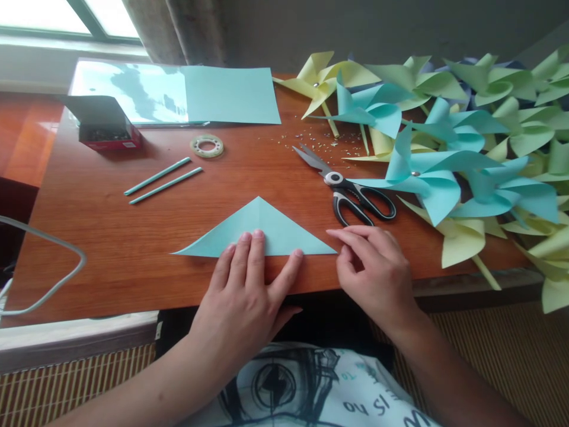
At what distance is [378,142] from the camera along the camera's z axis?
308 mm

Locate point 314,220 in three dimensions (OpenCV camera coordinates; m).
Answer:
(0.041, 0.013, 0.263)

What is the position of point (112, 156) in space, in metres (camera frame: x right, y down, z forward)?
(-0.227, -0.099, 0.236)

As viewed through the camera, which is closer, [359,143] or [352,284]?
[352,284]

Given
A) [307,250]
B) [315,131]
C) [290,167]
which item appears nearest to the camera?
[307,250]

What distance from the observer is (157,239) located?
22.1 centimetres

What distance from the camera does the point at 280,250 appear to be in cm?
24.2

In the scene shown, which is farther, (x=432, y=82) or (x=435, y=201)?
(x=432, y=82)

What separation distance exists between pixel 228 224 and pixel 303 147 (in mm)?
189

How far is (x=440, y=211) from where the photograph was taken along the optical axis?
255 millimetres

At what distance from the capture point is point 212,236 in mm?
220

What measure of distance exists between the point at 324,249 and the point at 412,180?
7.01 inches

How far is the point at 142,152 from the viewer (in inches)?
9.68

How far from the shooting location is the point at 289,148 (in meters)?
0.289

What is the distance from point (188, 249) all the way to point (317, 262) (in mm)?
158

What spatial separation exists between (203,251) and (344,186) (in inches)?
8.69

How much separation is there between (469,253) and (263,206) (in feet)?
0.942

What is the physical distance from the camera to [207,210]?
0.242 m

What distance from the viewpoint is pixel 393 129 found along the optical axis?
0.291 m

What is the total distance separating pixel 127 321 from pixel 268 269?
0.398 meters

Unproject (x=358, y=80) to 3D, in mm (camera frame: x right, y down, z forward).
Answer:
(121, -290, 307)

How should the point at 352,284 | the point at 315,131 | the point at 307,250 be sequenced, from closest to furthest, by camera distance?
the point at 352,284 → the point at 307,250 → the point at 315,131

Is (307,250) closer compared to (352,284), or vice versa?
(352,284)
